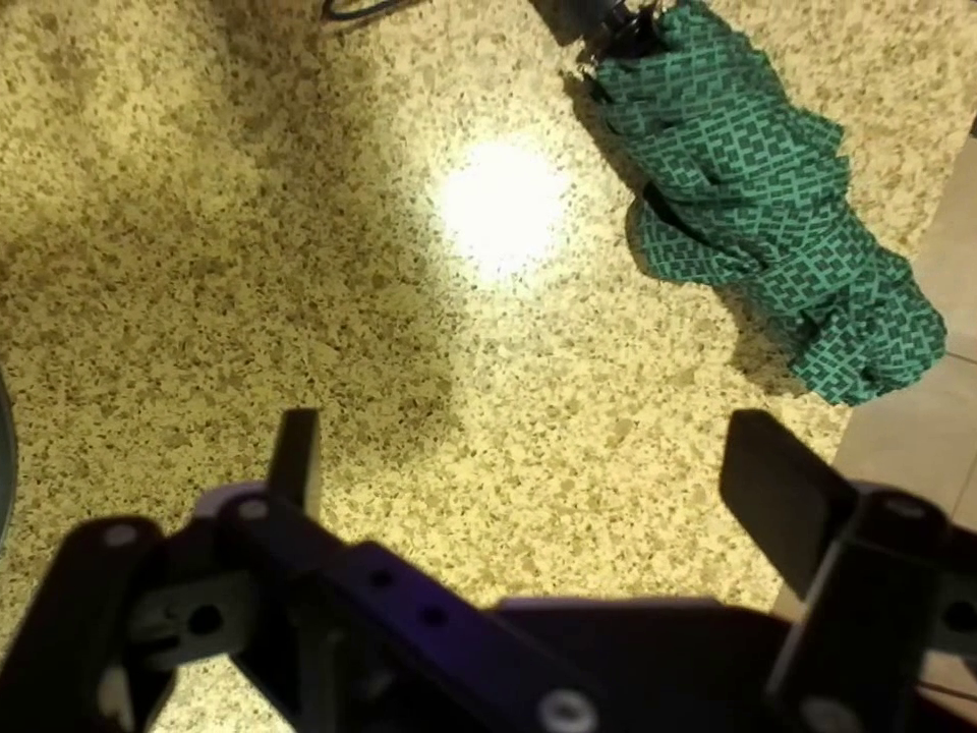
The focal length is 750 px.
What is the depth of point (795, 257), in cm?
32.9
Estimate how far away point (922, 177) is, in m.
0.38
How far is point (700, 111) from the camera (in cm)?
31.6
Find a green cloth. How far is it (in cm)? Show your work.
Pixel: (769, 193)
Edge pixels: (664, 51), (855, 405)
Size in pixels = √((855 − 664)² + (405 − 51)²) = 402 px
True size ≈ 18.5 cm
Distance = focal length × true size / size in pixels = 750 × 18.5 / 402 = 34.5 cm
